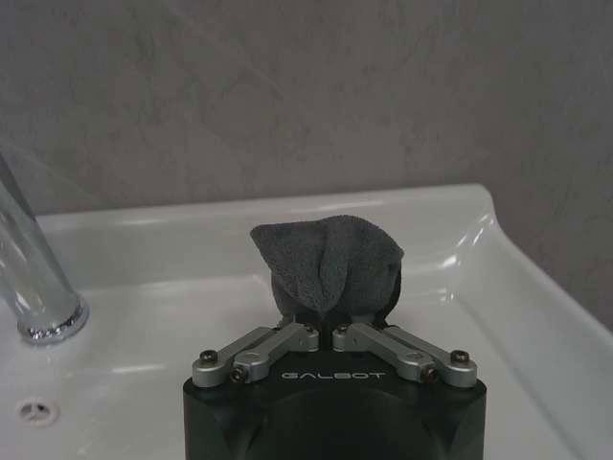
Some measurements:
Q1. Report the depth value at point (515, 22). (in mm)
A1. About 299mm

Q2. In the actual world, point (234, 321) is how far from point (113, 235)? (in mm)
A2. About 128mm

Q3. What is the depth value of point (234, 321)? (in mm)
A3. About 334mm

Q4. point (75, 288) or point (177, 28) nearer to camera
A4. Point (177, 28)

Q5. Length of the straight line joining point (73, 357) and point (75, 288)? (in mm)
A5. About 61mm

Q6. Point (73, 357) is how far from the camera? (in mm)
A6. About 296mm

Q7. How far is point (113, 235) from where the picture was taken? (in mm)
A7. About 320mm

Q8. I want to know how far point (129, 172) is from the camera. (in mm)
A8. About 309mm

